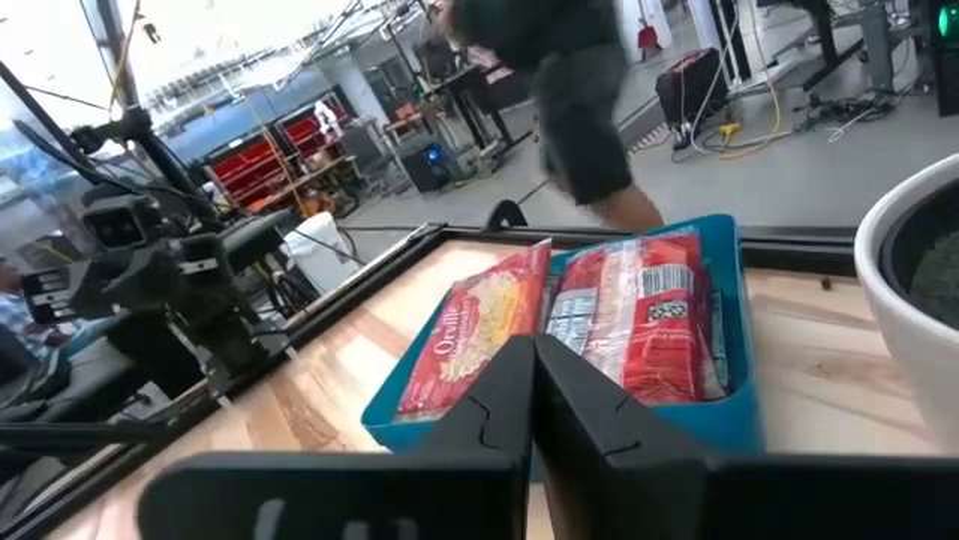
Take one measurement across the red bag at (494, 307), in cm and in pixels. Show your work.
Real span ≈ 14.9 cm
Opposite edges: (408, 384), (549, 259)
Apparent span = √((549 - 408)² + (384 - 259)²) = 188 px
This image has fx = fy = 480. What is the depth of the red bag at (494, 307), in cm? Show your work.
Depth = focal length · real span / apparent span = 480 · 14.9 / 188 = 38.0 cm
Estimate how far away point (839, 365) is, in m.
0.279
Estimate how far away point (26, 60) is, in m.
3.694
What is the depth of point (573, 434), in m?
0.070
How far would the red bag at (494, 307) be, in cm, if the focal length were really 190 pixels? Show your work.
Depth = focal length · real span / apparent span = 190 · 14.9 / 188 = 15.1 cm
